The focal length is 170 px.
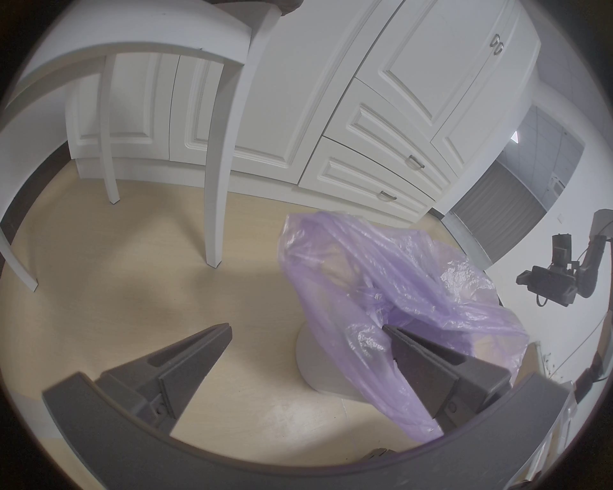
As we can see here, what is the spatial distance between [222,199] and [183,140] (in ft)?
1.005

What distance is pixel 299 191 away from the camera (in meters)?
0.568

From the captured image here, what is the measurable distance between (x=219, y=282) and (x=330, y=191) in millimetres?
473

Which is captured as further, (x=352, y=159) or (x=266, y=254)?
(x=352, y=159)

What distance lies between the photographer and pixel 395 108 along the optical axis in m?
0.370

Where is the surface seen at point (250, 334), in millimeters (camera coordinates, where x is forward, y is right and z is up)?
(279, -105, -166)

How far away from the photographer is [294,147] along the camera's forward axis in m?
0.430

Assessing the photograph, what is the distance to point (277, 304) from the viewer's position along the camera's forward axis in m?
0.343

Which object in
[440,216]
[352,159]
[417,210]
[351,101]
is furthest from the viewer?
[440,216]

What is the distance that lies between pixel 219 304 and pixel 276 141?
0.426 meters

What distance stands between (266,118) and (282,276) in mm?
401

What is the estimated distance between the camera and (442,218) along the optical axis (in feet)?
7.162

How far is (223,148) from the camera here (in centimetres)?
16.2

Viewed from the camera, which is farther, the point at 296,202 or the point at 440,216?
the point at 440,216

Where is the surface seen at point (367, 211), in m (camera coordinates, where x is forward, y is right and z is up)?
(0.733, 0.282, 0.159)

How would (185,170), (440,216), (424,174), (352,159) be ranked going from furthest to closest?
(440,216) → (424,174) → (352,159) → (185,170)

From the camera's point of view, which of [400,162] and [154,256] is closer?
[154,256]

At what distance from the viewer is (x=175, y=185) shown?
418 mm

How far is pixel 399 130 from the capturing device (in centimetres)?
43.0

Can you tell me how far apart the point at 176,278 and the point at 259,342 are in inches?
8.15

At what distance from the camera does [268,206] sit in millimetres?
542

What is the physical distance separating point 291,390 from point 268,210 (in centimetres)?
48.5

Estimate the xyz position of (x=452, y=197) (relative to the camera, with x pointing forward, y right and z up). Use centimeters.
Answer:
(172.1, 195.0, 64.9)
